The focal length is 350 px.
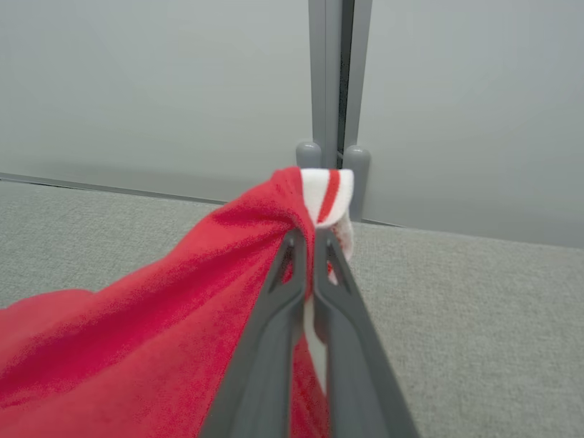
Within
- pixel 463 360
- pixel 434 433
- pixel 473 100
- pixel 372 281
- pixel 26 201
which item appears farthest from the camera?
pixel 473 100

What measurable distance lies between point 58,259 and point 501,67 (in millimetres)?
457

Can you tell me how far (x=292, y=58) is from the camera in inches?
16.66

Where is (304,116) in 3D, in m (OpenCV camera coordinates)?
(0.018, -0.141, 0.478)

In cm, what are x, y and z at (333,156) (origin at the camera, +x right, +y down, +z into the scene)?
(6.2, -9.2, 51.4)

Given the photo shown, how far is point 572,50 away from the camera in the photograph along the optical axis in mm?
338

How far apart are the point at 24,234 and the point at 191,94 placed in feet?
0.973

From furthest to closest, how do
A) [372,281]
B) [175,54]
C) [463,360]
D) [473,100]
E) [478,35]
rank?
[175,54] > [473,100] > [478,35] > [372,281] > [463,360]

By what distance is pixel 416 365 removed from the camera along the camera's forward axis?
0.594ft

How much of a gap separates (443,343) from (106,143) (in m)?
0.616

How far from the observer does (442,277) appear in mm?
223

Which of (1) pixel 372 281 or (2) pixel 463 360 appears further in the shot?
(1) pixel 372 281

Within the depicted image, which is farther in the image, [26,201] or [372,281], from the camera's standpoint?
[26,201]

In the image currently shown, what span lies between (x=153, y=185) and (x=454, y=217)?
53.4cm

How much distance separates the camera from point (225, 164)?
579mm

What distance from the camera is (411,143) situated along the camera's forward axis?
0.474 metres

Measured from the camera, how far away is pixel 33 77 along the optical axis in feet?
1.781

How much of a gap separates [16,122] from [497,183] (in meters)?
0.803

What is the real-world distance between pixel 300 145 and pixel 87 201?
28.7 centimetres

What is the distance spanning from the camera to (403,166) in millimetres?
505

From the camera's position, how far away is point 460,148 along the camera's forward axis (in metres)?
0.459

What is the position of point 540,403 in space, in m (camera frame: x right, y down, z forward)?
(0.125, 0.093, 0.164)
